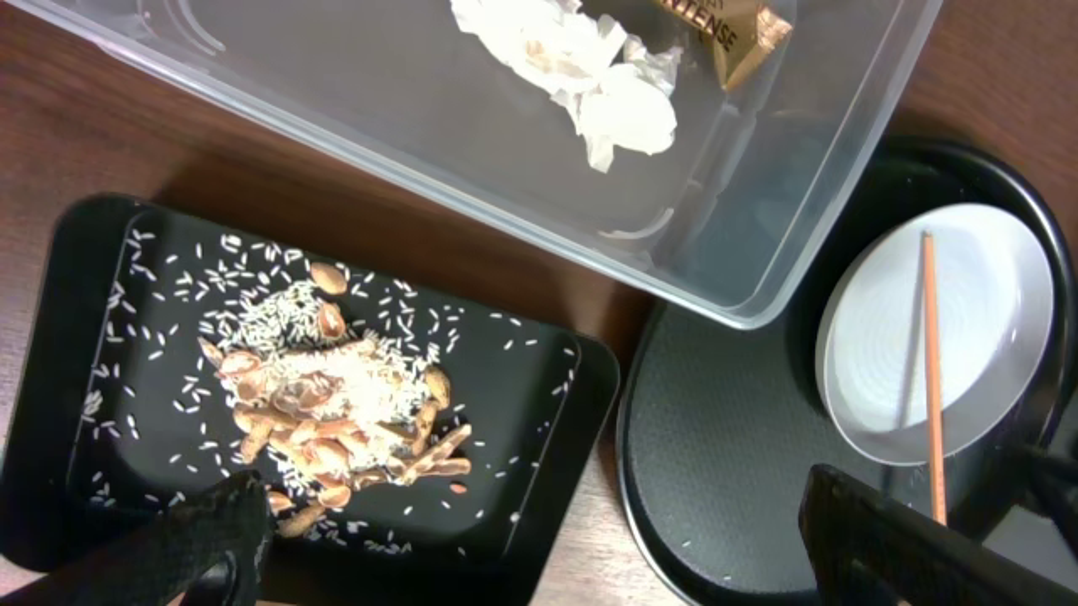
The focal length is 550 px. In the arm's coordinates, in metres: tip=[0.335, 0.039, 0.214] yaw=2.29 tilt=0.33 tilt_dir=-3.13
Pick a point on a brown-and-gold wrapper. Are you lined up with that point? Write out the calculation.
Brown-and-gold wrapper: pixel (743, 27)
Spot straight below the gripper: (452, 281)
Gap right in the image ≈ 0.149 m
Gap up in the image ≈ 0.135 m
Image right, in the arm's axes = (cos(yaw), sin(yaw)) = (cos(2.29), sin(2.29)) = (-0.659, 0.752)
Image up, in the arm's axes = (-sin(yaw), cos(yaw)) = (-0.752, -0.659)
Move = gap right × image right + gap up × image up = 0.149 × (-0.659, 0.752) + 0.135 × (-0.752, -0.659) = (-0.200, 0.023) m
Target = tip + move = (0.335, 0.039) + (-0.200, 0.023) = (0.135, 0.062) m
Length of the move = √((-0.200)² + 0.023²) = 0.201 m
Lined up (within 0.02 m)? 0.201 ≥ 0.02, so no
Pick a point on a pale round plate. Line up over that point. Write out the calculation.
Pale round plate: pixel (994, 275)
Spot straight below the gripper: (452, 281)
Gap right in the image ≈ 0.382 m
Gap up in the image ≈ -0.004 m
Image right, in the arm's axes = (cos(yaw), sin(yaw)) = (cos(2.29), sin(2.29)) = (-0.659, 0.752)
Image up, in the arm's axes = (-sin(yaw), cos(yaw)) = (-0.752, -0.659)
Move = gap right × image right + gap up × image up = 0.382 × (-0.659, 0.752) + (-0.004) × (-0.752, -0.659) = (-0.249, 0.290) m
Target = tip + move = (0.335, 0.039) + (-0.249, 0.290) = (0.086, 0.329) m
Length of the move = √((-0.249)² + 0.290²) = 0.382 m
Lined up already (within 0.02 m)? 0.382 ≥ 0.02, so no
